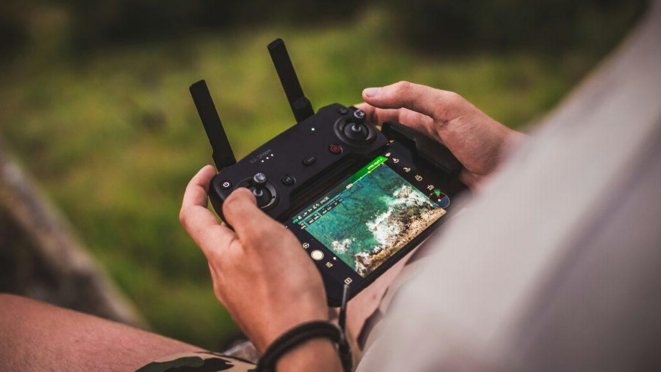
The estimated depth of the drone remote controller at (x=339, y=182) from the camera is 544 mm.
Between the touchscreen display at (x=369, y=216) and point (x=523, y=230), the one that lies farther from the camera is the touchscreen display at (x=369, y=216).
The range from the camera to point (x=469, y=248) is 324 mm.
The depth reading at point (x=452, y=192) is 544 mm.
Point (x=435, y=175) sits 553 mm from the camera.
